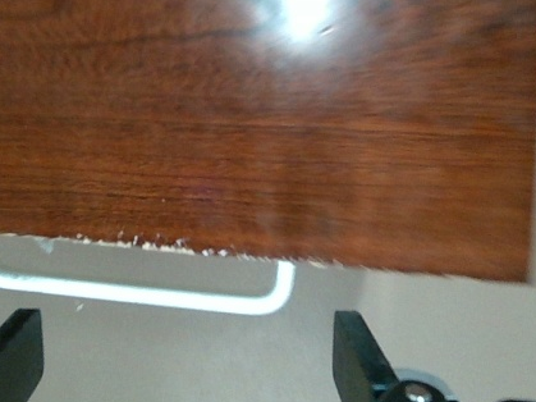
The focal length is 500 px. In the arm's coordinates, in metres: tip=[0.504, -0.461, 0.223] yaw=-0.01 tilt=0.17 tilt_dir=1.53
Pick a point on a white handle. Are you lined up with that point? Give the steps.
White handle: at (126, 293)
Going straight down, the gripper lands at: (192, 316)
Gap right in the image ≈ -0.065 m
Gap up in the image ≈ -0.034 m (measured in the arm's xy plane; from this camera angle, the point appears above the landing spot)
Image right, in the arm's axes = (cos(yaw), sin(yaw)) = (cos(-0.01), sin(-0.01)) = (1.000, -0.010)
Image up, in the arm's axes = (-sin(yaw), cos(yaw)) = (0.010, 1.000)
Move = gap right · image right + gap up · image up = -0.065 · (1.000, -0.010) + (-0.034) · (0.010, 1.000) = (-0.065, -0.033) m
Goal = tip + move = (0.504, -0.461) + (-0.065, -0.033) = (0.439, -0.494) m
Length of the move = √((-0.065)² + (-0.033)²) = 0.073 m
Lined up (within 0.02 m)? 0.073 ≥ 0.02, so no
